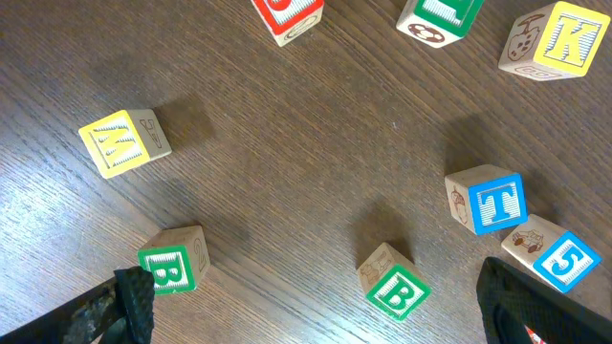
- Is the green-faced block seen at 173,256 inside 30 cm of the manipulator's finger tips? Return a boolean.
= True
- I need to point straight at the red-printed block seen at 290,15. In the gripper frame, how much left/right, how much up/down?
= 0.8 cm to the left, 7.5 cm up
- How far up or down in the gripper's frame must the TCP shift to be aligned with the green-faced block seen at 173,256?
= 5.2 cm down
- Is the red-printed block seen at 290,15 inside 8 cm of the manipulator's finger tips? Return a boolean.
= False
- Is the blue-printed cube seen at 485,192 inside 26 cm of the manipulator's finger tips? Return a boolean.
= True
